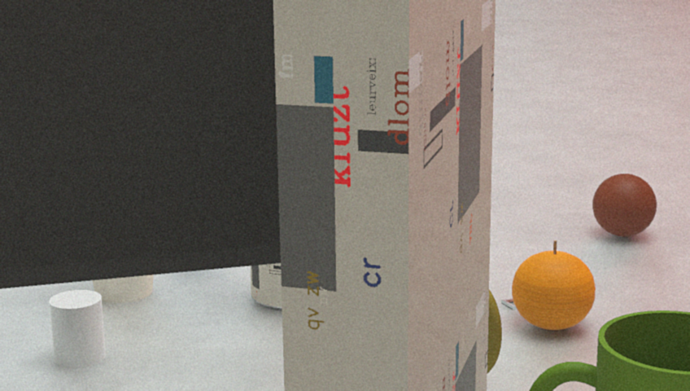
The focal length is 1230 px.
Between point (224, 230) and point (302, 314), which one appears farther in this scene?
point (224, 230)

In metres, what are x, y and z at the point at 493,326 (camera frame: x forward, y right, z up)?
(0.757, 0.091, -0.080)

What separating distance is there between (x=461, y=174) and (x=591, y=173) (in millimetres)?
745

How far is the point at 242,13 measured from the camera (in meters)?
0.652

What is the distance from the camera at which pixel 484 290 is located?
689 mm

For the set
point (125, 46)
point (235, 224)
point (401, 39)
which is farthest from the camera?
point (235, 224)

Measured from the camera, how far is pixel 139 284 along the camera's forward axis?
3.186 ft

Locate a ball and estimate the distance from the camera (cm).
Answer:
(624,204), 108.0 cm

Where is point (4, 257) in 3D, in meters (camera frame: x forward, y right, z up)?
(0.657, -0.181, -0.033)

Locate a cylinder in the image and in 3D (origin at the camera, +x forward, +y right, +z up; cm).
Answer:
(77, 328), at (84.5, -18.3, -9.1)

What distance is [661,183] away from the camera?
127.5 cm

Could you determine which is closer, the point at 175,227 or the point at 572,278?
the point at 175,227

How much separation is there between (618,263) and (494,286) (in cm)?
12.2

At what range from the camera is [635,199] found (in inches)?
42.53

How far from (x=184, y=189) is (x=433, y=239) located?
0.591 ft

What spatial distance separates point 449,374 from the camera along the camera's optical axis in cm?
60.4

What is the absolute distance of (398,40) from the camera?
47.5 centimetres

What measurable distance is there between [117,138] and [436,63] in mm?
207

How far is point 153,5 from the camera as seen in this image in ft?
2.098
